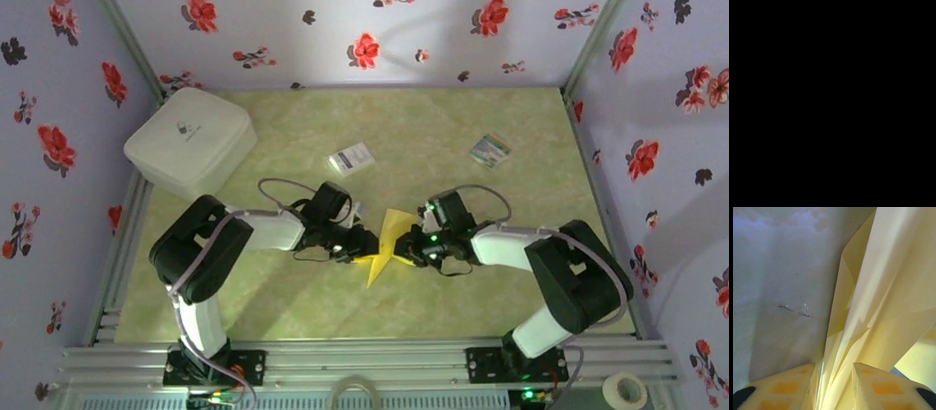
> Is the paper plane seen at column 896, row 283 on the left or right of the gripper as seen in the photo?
right
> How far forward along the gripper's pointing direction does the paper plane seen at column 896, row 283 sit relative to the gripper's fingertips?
around 1.0 inches
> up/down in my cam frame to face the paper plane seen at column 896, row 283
up
